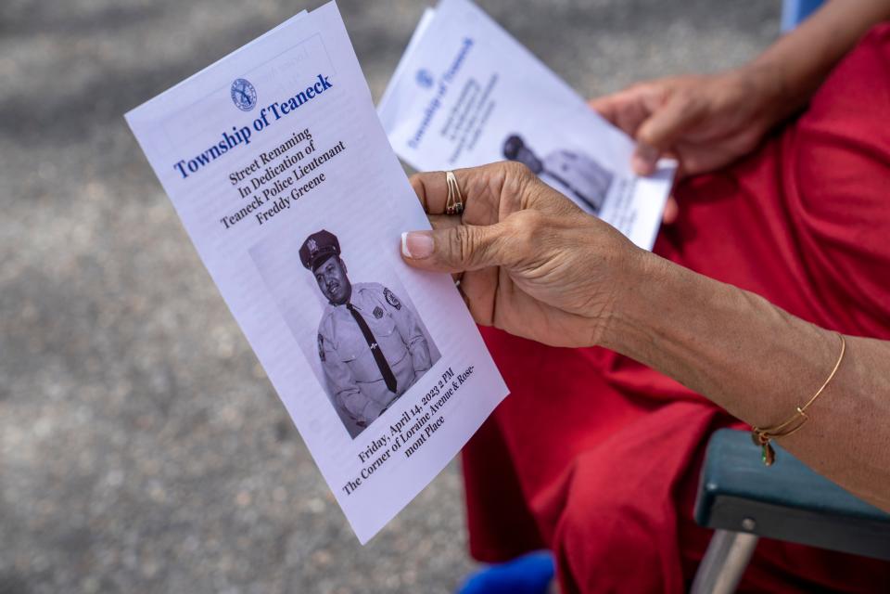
Which of the two, the gold bracelet at (794, 420) or the point at (845, 174), is further from the camera? -> point at (845, 174)
How far back from the lens is the point at (273, 126) (cm)? Digits only. -> 53.2
More than 100 centimetres between the camera and the black and white photograph at (347, 320)? -> No
What depth does the camera see the point at (778, 241) at (cm)? Digits only. -> 72.4
From the camera, how far is the point at (799, 236) (cm)? Digits only. -> 72.2
The gold bracelet at (794, 420) to the black and white photograph at (347, 320), how far (cm)? Digits only. -> 20.7
